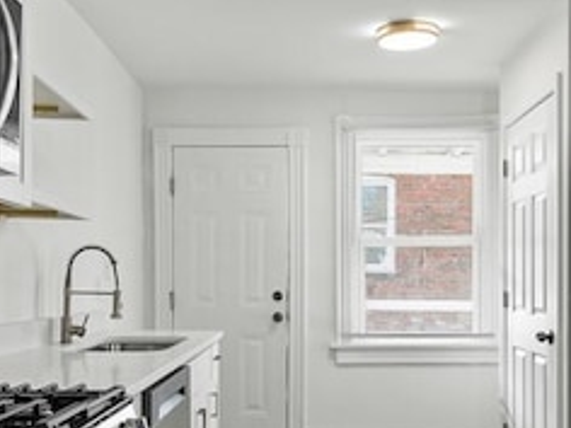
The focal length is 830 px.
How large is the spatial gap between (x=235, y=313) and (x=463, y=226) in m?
1.54

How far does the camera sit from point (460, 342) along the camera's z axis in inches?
201

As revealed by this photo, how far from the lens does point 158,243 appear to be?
5.23 meters

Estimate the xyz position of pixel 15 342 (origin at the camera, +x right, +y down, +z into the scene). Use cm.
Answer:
(-97, 46, 297)

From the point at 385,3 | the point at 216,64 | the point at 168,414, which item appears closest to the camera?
the point at 168,414

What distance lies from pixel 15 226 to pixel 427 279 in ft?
9.61

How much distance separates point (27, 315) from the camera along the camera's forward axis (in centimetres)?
313

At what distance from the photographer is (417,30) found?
3.91 m

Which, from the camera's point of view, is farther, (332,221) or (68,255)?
(332,221)

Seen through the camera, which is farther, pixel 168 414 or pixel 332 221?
pixel 332 221

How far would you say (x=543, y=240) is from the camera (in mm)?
3780

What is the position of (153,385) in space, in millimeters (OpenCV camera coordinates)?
(-356, 466, 2224)

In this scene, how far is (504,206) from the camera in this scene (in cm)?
456

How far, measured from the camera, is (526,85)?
4.18m

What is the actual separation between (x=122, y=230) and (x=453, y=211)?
2069mm

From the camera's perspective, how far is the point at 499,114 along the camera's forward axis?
5068 mm

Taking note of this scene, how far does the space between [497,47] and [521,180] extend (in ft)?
2.33

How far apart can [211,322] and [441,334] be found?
1446 mm

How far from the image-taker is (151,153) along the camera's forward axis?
5.26 metres

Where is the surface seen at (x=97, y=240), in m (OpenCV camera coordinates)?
(-0.94, 0.14, 4.18)

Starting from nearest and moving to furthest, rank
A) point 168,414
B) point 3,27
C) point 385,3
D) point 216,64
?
1. point 3,27
2. point 168,414
3. point 385,3
4. point 216,64

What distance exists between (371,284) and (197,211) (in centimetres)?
119

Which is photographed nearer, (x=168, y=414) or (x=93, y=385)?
(x=93, y=385)
